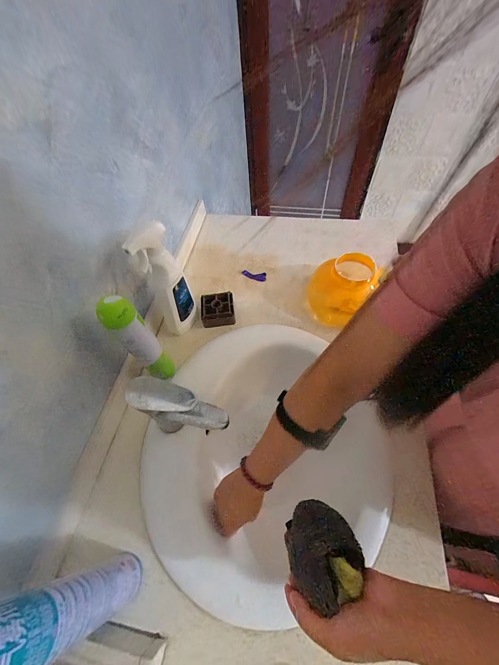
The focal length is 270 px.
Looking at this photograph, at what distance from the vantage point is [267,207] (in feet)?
5.709

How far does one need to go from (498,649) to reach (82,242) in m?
0.656

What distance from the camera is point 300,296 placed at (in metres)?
0.686

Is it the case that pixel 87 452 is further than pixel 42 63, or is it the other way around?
pixel 87 452

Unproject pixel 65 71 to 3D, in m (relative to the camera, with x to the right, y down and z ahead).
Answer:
(-0.265, -0.375, 0.384)

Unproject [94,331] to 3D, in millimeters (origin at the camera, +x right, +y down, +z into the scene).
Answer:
(-253, -2, 434)

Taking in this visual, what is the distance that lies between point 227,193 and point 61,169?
1.100 m

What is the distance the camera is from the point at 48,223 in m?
0.371

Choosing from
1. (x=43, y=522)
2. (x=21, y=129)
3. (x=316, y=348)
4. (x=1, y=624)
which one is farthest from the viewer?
(x=316, y=348)

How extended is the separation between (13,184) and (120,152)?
0.834 ft

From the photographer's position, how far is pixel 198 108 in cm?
78.1

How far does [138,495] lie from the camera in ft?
1.579

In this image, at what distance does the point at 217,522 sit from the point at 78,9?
78.3cm

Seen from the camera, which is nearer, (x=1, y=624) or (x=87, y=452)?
(x=1, y=624)

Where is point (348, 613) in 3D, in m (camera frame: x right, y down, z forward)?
(0.094, 0.268, 0.254)

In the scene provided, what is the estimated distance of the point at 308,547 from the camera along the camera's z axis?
278 mm

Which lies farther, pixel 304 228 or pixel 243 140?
pixel 243 140

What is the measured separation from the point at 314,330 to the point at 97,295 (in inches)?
17.67

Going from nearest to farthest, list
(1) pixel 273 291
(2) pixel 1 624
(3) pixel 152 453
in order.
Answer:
1. (2) pixel 1 624
2. (3) pixel 152 453
3. (1) pixel 273 291

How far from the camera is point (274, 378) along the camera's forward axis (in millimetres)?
627

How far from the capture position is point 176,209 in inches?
28.28

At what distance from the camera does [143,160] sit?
58.3cm

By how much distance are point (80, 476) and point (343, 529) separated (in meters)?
0.424
